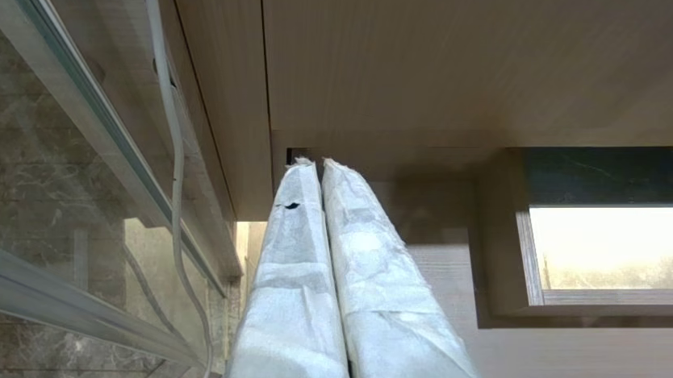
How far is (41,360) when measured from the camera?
2.762ft

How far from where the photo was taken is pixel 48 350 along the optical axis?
85.1cm

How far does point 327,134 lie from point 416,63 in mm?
154

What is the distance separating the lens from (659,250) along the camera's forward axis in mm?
782

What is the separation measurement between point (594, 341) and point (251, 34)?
611 mm

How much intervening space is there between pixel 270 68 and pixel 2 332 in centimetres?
76.6

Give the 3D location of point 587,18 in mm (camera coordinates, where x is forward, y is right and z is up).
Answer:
(398, 175, 120)

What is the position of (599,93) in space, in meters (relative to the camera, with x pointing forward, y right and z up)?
(0.504, 0.232, 0.085)

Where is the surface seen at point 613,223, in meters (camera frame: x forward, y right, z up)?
(0.791, 0.386, -0.050)

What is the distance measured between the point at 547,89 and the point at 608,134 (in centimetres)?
14.3

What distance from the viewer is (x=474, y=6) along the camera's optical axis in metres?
0.376

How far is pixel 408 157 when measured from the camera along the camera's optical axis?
67.1 centimetres

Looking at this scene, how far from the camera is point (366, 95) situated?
48.2 cm

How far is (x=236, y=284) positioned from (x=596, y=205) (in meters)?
0.577

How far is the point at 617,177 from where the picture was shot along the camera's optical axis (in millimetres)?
822

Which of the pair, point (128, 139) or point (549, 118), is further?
point (549, 118)

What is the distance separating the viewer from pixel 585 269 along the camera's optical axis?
759mm

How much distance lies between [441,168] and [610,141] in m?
0.193

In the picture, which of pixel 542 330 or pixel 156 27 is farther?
pixel 542 330

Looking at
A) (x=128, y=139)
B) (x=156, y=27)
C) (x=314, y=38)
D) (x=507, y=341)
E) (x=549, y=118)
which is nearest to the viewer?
(x=156, y=27)

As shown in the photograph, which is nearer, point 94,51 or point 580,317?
point 94,51

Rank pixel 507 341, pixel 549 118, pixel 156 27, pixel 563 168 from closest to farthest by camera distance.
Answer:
pixel 156 27, pixel 549 118, pixel 507 341, pixel 563 168

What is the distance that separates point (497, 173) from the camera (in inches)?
27.20
